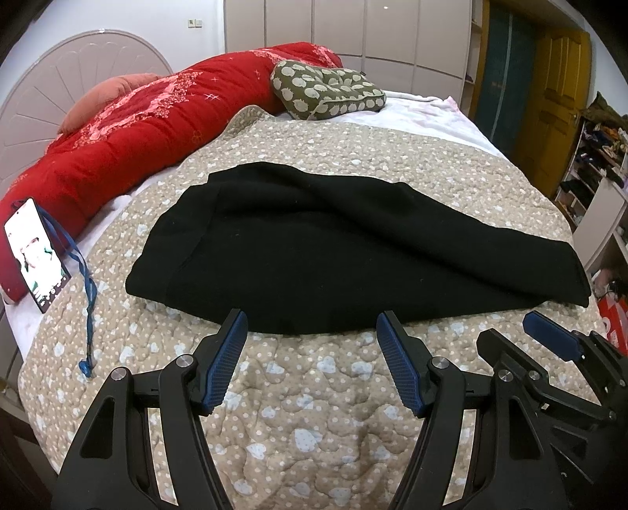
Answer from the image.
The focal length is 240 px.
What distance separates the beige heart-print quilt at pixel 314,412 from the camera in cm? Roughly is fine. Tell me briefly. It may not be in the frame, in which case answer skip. The beige heart-print quilt at pixel 314,412 appears at a camera distance of 14 centimetres.
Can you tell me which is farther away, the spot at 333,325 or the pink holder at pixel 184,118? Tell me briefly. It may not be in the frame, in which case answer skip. skip
